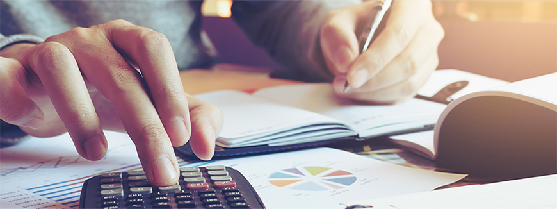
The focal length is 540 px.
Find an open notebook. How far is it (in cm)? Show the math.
Position in the image: (320, 115)
Opposite edges: (177, 149), (504, 82)
Size in the image = √((504 - 177)² + (149 - 82)²) = 334 px
Physical size ≈ 25.0 cm
Depth = focal length · physical size / size in the image = 540 · 25.0 / 334 = 40.4 cm
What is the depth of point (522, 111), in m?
0.310
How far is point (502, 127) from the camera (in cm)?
32.1
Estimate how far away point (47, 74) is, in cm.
28.4
